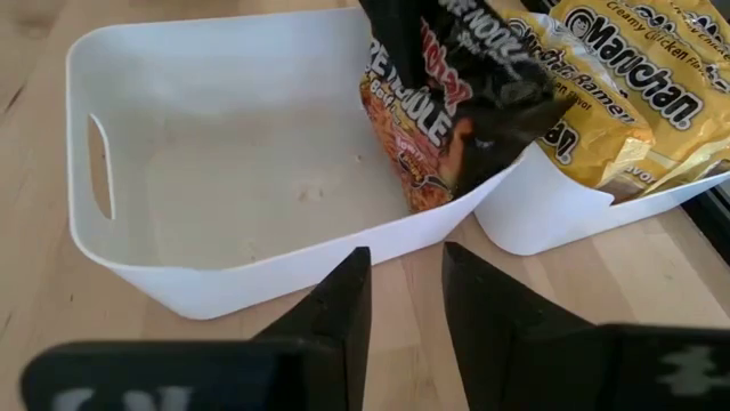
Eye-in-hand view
How would the fingertips need to move, in mm along the camera axes x right, y down, z forward, to reach the black Maruchan packet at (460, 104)? Give x, y, z.
Answer:
(33, -64, 60)
